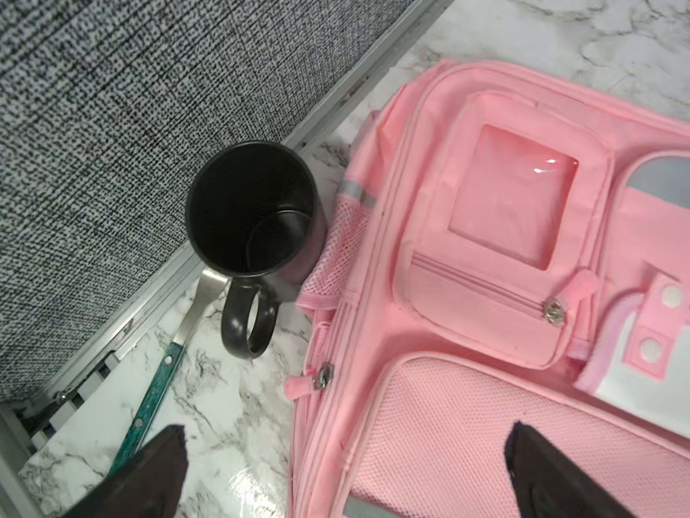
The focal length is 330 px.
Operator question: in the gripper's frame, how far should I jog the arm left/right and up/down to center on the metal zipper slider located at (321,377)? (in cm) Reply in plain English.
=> To line the gripper up with the metal zipper slider located at (321,377) in its own frame, it should move 0.8 centimetres left and 5.7 centimetres down.
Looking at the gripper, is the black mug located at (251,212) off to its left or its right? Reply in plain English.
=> To line up with the black mug located at (251,212), the gripper must shift left.
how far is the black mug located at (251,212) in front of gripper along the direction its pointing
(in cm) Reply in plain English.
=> The approach depth from the fingertips to the black mug located at (251,212) is about 17.7 centimetres.
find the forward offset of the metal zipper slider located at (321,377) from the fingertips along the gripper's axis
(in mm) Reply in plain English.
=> To be level with the metal zipper slider located at (321,377), the gripper must still advance 75 millimetres.
